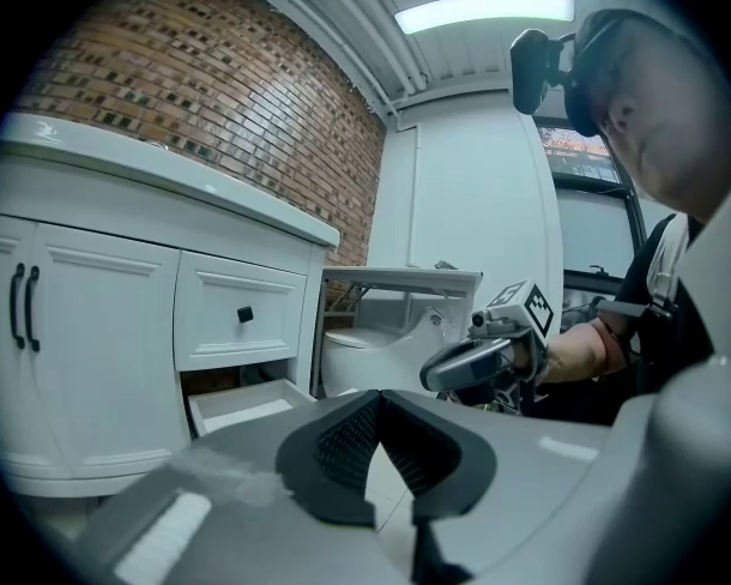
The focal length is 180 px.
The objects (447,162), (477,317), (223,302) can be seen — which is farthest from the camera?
(447,162)

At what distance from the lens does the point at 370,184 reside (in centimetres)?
141.9

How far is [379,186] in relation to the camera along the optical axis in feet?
4.87

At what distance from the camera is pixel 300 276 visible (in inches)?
17.80

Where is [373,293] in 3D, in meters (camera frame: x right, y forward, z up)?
(0.056, 1.297, -0.004)

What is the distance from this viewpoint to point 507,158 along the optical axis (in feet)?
2.98

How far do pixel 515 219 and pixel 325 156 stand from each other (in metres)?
1.27

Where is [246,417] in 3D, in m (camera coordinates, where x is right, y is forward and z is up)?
(-0.281, 0.330, -0.291)

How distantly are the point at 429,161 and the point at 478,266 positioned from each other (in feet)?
3.15

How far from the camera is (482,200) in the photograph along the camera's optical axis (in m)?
1.00

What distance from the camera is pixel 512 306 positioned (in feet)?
0.58

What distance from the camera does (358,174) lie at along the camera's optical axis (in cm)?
129.4

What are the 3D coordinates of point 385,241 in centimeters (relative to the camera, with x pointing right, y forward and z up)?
(15.3, 137.7, 39.8)

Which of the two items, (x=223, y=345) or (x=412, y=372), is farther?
(x=412, y=372)

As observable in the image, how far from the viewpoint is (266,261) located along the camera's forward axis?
379mm

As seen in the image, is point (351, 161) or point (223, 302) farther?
point (351, 161)

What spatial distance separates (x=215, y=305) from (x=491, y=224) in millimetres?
1346

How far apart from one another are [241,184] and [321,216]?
0.82 m

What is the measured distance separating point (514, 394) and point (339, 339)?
67.0 cm

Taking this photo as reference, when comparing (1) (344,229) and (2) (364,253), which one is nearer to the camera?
(1) (344,229)

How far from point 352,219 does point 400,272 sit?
843 mm

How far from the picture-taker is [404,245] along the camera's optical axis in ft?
4.20

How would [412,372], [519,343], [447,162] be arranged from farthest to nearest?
[447,162] > [412,372] > [519,343]
